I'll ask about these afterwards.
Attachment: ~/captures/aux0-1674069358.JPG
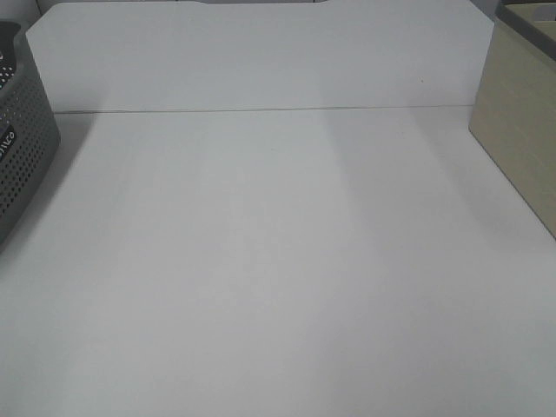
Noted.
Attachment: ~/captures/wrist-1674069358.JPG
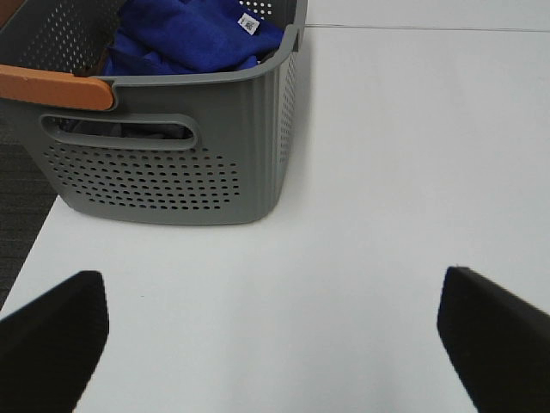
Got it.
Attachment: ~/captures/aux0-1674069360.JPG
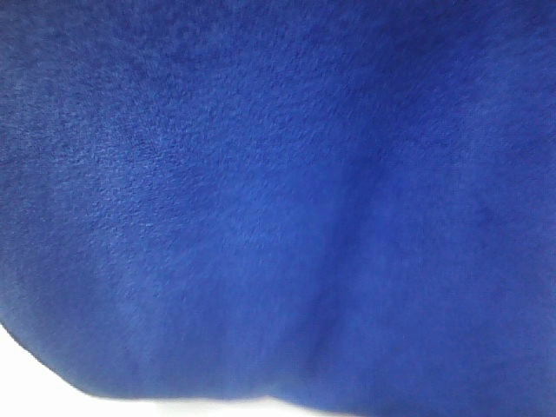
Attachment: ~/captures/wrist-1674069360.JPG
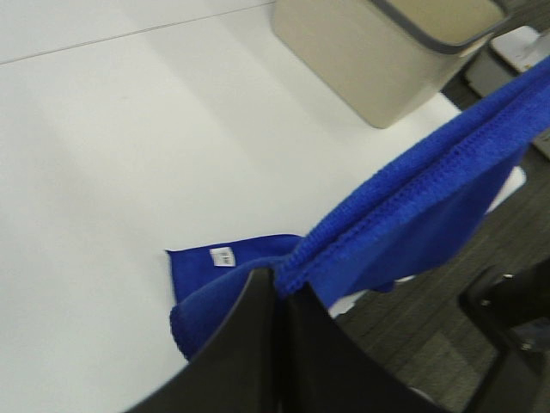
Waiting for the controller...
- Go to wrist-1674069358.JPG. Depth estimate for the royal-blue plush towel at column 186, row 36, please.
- I'd say 482mm.
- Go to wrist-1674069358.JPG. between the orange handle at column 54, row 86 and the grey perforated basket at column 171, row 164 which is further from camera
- Probably the grey perforated basket.
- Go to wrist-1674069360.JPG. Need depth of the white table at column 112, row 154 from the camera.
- 592mm from the camera.
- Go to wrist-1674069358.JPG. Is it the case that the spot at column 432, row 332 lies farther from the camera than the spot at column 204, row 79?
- yes
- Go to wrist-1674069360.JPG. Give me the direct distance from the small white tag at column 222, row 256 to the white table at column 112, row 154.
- Best guess: 212mm.
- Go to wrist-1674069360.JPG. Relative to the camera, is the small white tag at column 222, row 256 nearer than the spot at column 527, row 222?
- yes
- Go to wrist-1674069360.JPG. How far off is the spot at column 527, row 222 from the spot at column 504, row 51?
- I'd say 890mm.
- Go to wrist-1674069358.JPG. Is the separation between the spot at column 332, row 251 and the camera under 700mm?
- yes
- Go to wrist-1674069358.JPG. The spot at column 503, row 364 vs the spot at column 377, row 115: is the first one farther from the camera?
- no
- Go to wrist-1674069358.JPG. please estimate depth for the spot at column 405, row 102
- Roughly 561mm from the viewpoint.
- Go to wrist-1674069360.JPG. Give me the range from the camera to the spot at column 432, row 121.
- It's roughly 802mm from the lens.
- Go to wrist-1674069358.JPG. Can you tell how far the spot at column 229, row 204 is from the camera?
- Estimated at 402mm.
